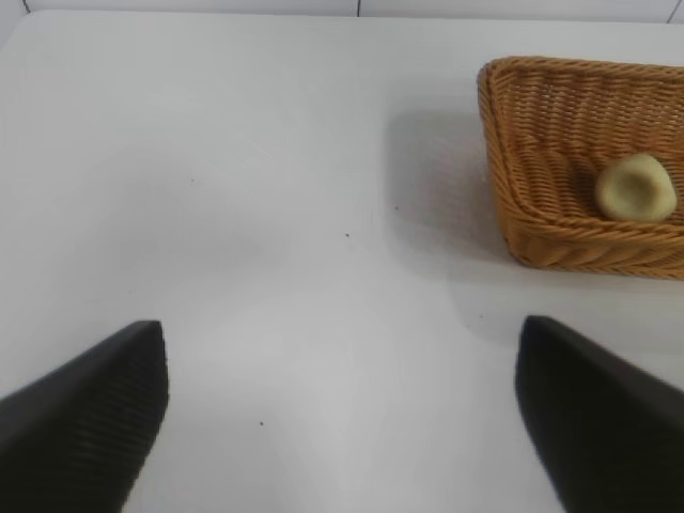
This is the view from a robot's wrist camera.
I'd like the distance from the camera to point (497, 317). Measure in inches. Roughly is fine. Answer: 16in.
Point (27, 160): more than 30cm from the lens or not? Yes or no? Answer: Yes.
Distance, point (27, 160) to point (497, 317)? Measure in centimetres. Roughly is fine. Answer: 42cm.
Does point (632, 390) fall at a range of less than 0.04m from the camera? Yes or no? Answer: No.
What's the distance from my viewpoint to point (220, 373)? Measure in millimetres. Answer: 379mm.
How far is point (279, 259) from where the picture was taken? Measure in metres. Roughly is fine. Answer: 0.44m.
